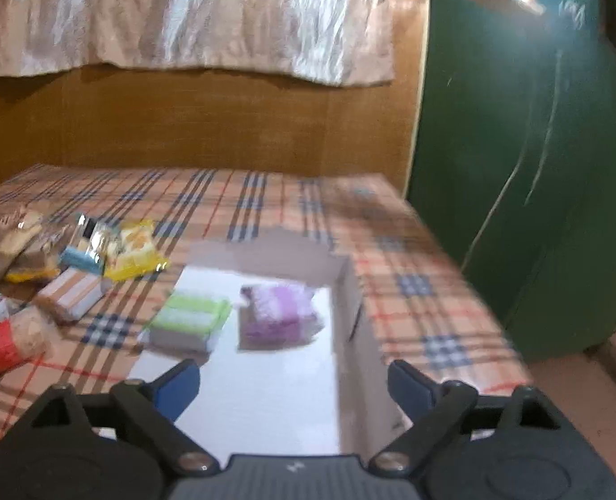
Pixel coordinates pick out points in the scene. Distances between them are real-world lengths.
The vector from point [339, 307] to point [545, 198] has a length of 40.0 cm.
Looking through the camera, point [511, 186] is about 49.0 cm away.
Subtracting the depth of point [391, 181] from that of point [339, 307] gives -56.5 cm.
